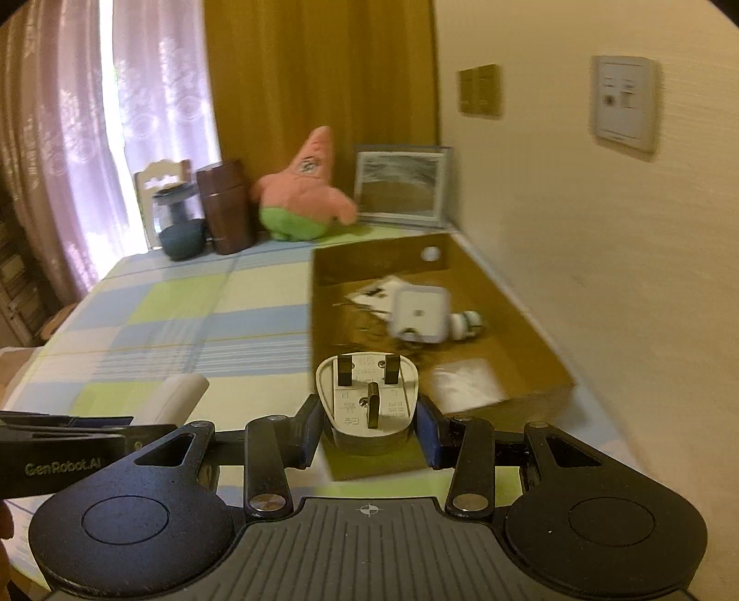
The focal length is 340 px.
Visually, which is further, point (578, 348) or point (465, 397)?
point (578, 348)

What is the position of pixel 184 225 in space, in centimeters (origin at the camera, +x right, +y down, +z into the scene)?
(-41.4, -21.5, 68.6)

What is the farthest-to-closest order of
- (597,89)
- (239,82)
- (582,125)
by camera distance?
(239,82), (582,125), (597,89)

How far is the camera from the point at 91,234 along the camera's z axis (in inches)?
57.30

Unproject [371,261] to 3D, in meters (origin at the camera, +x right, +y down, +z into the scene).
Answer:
(0.006, -0.090, 0.531)

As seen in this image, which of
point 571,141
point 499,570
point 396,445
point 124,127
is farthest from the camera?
point 124,127

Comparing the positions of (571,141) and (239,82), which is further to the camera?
(239,82)

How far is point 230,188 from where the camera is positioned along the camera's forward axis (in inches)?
25.29

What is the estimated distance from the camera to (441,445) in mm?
93

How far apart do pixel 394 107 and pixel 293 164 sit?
0.868 ft

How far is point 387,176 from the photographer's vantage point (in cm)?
69.8

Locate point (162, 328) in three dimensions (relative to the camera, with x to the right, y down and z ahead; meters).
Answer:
(-0.330, 0.012, 0.487)

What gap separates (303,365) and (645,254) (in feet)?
1.240

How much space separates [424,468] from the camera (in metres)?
0.274

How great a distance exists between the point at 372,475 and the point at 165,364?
32.5cm

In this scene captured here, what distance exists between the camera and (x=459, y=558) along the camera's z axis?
43 mm

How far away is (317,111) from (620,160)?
2.076 feet

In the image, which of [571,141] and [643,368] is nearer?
[643,368]

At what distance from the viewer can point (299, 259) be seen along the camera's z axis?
642mm

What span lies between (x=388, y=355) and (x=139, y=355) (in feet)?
1.490

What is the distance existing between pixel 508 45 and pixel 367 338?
46.1 centimetres

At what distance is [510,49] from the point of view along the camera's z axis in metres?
0.340

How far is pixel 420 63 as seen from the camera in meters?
0.612
